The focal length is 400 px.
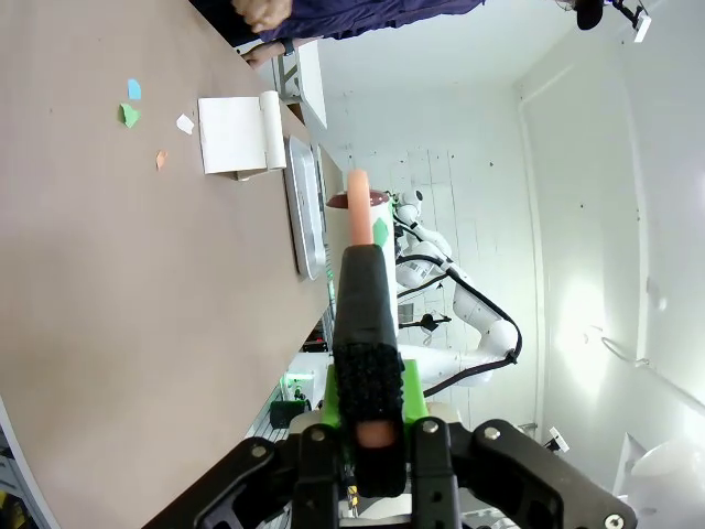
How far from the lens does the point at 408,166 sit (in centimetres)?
429.0

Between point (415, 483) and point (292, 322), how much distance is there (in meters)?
0.775

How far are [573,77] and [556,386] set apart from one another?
3105mm

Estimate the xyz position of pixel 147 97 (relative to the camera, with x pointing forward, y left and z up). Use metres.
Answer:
(0.330, 0.214, 0.188)

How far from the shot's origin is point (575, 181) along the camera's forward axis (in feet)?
10.302

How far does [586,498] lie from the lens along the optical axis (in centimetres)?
7.1

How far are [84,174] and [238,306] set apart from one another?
327mm

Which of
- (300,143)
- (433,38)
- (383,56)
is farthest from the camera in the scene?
(383,56)

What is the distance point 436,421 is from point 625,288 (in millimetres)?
3134

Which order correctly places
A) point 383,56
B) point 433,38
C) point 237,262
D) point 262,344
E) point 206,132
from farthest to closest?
point 383,56 → point 433,38 → point 262,344 → point 237,262 → point 206,132

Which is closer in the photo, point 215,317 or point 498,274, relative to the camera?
point 215,317

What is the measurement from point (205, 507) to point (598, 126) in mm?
3407

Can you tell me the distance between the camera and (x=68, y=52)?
0.675 feet

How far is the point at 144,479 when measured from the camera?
273 millimetres

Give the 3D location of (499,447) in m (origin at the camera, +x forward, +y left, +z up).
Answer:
(0.094, -0.036, -0.043)

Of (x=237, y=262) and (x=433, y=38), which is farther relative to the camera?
(x=433, y=38)

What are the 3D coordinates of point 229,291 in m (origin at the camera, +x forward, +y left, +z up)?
(0.520, 0.177, -0.008)

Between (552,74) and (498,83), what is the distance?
2.835 ft

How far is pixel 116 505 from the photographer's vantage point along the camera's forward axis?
0.747 ft

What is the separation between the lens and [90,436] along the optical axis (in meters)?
0.222

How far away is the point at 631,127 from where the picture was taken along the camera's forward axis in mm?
2164

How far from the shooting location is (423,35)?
3.023 m

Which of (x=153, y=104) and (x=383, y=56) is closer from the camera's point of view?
(x=153, y=104)
